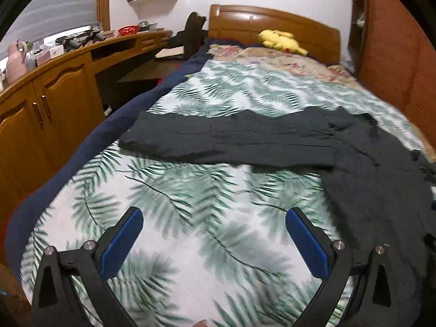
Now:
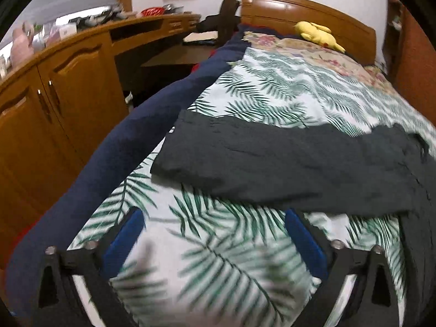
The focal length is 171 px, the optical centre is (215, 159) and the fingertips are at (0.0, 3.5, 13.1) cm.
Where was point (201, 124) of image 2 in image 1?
[153, 119]
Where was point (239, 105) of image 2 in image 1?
[183, 106]
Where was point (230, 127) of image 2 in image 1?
[171, 119]
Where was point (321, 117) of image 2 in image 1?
[245, 107]
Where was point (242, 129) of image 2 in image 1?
[178, 120]
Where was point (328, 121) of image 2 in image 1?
[251, 109]
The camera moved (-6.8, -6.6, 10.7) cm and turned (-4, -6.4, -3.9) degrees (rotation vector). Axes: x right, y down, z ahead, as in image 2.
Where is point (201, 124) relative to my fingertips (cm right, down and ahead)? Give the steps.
Match in image 1: (153, 119)
Lens distortion: too large to triangulate
Depth ≈ 22.9 cm
Right of the camera = (x − centre x) × depth / focal length = (201 − 215) × 22.9 / 171 = -1.9 cm
Down from the camera = (y − centre y) × depth / focal length = (124 − 159) × 22.9 / 171 = -4.7 cm
Offset = (right, down, depth) − fingertips = (-1.9, -4.7, 22.9) − (0.0, 3.5, 13.1) = (-1.9, -8.2, 9.8) cm
Between the fingers? no
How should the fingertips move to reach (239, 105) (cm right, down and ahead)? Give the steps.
Match in image 1: (183, 106)
Lens distortion: too large to triangulate
Depth ≈ 29.7 cm
Right of the camera ≈ 4.3 cm
Down from the camera ≈ -9.9 cm
Offset = (right, down, depth) − fingertips = (4.3, -9.9, 29.7) − (0.0, 3.5, 13.1) = (4.3, -13.4, 16.6) cm
Between the fingers? no
